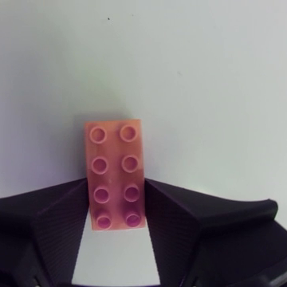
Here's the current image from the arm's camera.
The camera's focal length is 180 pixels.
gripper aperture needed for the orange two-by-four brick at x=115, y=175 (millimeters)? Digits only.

30

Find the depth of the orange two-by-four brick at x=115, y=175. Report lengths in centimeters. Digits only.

9.3

